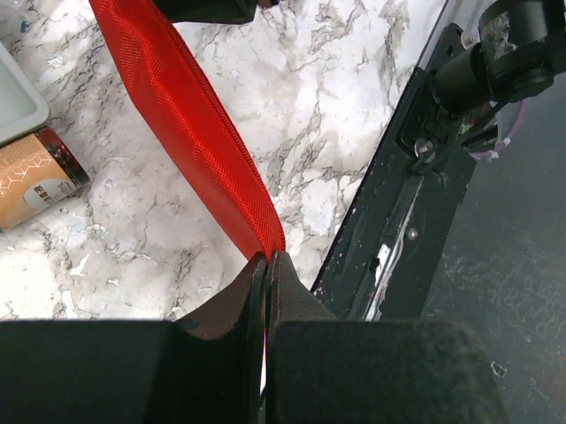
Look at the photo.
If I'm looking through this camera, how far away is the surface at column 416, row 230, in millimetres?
Roughly 378 millimetres from the viewpoint.
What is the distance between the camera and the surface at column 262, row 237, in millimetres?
Estimated at 139 millimetres.
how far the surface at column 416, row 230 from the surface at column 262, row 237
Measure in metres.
Somewhere around 0.283 metres.
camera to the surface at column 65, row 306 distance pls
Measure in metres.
Close to 0.245 metres.
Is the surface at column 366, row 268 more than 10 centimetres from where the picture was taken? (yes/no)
Yes.
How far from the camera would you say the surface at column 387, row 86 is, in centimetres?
About 39.1 centimetres from the camera.
